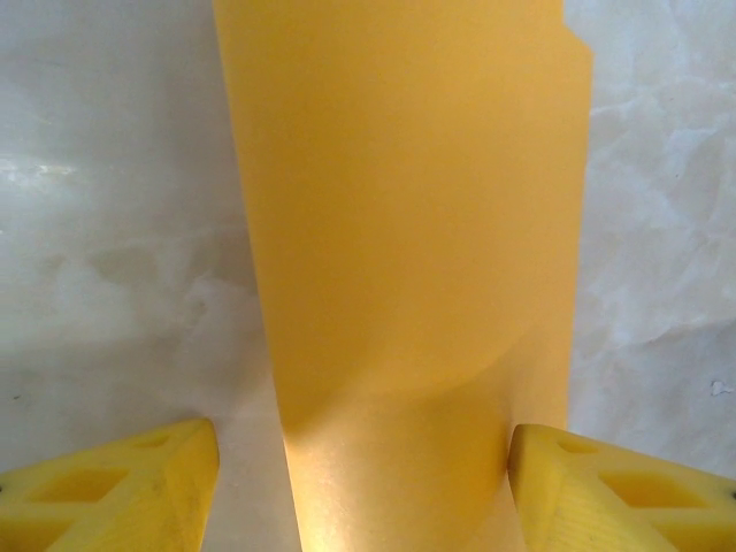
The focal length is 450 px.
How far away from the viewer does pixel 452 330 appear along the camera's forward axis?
0.326 feet

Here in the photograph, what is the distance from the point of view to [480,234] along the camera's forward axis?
0.098m

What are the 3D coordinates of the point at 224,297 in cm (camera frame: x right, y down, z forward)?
(-2.7, 0.3, 8.9)

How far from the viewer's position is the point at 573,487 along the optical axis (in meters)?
0.068

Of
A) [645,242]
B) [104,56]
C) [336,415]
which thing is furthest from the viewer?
[645,242]

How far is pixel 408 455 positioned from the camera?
4.03 inches

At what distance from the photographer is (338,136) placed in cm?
8.2

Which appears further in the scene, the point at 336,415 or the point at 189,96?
the point at 336,415

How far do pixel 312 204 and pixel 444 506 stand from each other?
7.9 cm

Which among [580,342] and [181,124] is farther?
[580,342]

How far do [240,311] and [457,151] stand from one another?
0.054 m

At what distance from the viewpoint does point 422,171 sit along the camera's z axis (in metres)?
0.088

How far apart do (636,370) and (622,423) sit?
20mm

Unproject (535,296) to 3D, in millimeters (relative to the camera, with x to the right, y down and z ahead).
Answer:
(44, 4, 114)

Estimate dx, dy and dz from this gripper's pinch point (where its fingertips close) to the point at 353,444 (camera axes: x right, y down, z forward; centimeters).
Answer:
(-0.2, 0.2, 0.6)

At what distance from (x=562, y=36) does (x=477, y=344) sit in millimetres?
72

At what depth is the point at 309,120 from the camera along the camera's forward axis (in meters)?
0.080

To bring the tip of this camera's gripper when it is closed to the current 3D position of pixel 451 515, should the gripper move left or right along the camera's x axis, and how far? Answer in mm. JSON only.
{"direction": "right", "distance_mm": 21}

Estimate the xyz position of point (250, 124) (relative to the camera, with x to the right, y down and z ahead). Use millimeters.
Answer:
(-20, -27, 80)

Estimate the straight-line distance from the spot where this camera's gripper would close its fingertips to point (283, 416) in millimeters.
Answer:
19

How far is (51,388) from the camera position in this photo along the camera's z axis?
81 millimetres

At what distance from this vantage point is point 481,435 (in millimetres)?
108

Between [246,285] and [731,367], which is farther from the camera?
[731,367]

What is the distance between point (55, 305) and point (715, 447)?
23.8 cm

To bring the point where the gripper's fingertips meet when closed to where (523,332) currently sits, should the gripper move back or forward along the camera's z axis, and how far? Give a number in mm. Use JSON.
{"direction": "forward", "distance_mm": 20}

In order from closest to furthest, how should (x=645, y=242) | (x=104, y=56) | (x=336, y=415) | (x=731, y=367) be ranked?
1. (x=104, y=56)
2. (x=336, y=415)
3. (x=645, y=242)
4. (x=731, y=367)

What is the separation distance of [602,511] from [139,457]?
0.232 feet
